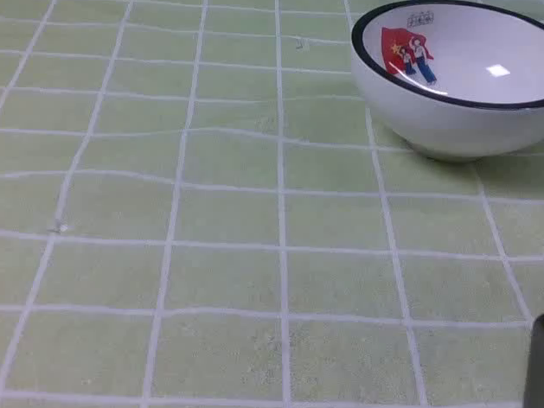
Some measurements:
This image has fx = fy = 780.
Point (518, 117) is 4.6 centimetres above the tabletop.
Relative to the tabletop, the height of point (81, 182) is 0.0 centimetres.
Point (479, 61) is 2.6 centimetres above the tabletop.
